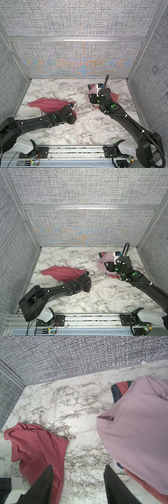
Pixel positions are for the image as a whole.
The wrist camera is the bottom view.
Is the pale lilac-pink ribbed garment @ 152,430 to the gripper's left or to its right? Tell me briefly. For the pale lilac-pink ribbed garment @ 152,430, it's right.
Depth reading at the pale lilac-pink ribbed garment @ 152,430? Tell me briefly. 20.0 centimeters or so.
